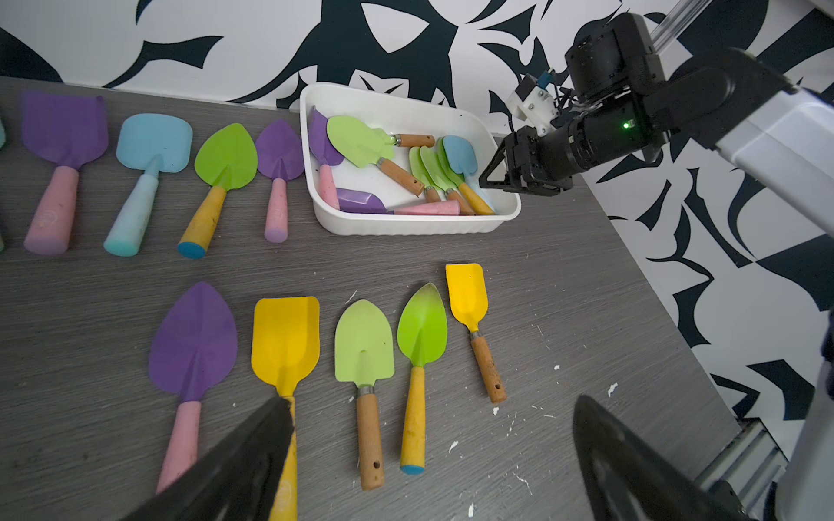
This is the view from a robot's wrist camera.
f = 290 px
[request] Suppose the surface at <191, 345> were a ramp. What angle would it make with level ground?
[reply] 4 degrees
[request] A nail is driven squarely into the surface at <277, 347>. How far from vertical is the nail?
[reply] 11 degrees
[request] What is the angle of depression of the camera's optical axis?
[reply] 54 degrees
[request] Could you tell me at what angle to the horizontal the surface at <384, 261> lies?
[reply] 0 degrees
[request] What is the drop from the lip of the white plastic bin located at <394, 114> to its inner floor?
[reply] 66mm
